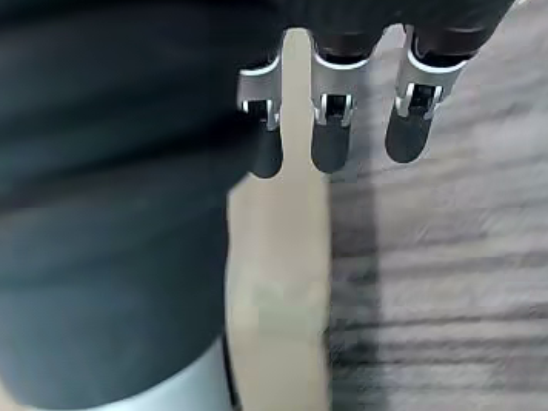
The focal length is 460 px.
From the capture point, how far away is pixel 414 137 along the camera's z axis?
173 millimetres

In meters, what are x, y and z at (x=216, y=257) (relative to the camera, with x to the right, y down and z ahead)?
(-0.008, 0.008, 0.066)

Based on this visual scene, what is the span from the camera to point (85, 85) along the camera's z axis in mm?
47

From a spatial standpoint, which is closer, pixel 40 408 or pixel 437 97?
pixel 40 408

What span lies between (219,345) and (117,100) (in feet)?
0.126

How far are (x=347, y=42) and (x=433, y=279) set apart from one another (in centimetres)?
37.4

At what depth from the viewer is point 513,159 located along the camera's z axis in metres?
0.443

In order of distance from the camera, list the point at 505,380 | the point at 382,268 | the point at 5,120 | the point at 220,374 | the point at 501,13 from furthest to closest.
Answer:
1. the point at 382,268
2. the point at 505,380
3. the point at 501,13
4. the point at 220,374
5. the point at 5,120

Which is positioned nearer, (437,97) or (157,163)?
(157,163)

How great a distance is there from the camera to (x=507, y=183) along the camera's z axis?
1.445ft

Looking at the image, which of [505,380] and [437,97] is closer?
[437,97]

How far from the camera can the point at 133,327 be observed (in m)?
0.057

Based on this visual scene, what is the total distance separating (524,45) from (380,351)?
0.350m

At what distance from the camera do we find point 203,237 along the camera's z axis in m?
0.062

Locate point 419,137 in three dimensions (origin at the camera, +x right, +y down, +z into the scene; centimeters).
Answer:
(5.5, -2.6, 17.4)

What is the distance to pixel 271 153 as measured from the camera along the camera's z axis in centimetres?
16.1

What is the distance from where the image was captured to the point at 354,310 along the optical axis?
1.605 ft

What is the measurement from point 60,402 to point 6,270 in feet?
0.064

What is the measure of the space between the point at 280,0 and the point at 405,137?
120mm

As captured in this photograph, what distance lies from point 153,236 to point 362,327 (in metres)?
0.457

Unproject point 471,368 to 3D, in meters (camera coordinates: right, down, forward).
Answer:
(0.180, 0.149, 0.414)

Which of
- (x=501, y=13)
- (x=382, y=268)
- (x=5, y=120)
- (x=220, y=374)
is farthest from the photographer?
(x=382, y=268)

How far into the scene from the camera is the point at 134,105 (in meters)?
0.050
